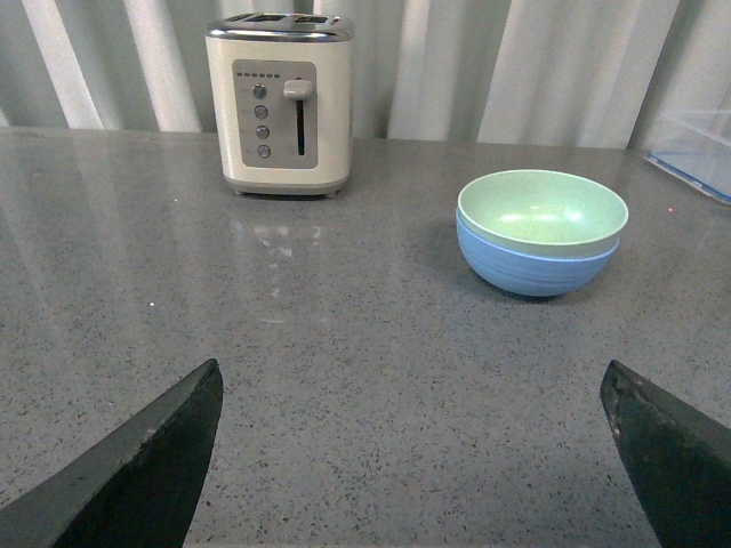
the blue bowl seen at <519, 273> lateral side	Right.
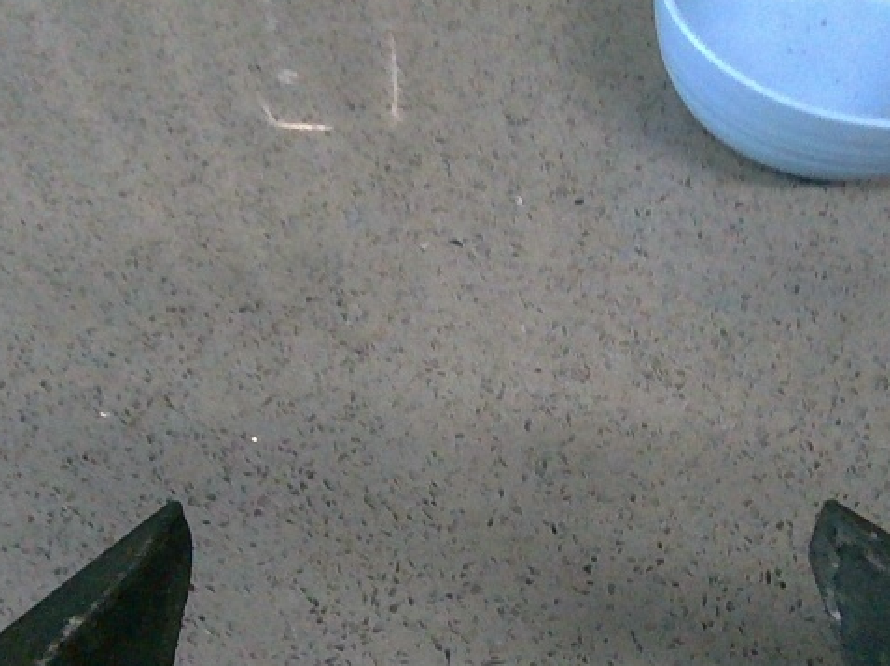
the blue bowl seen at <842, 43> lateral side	Right.
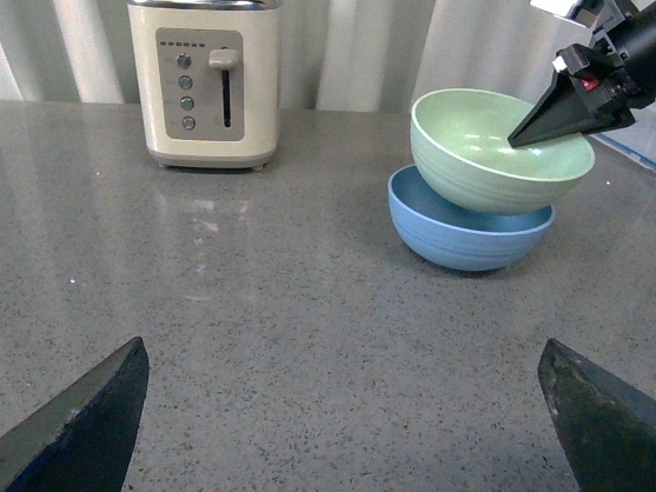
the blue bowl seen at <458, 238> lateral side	Right.
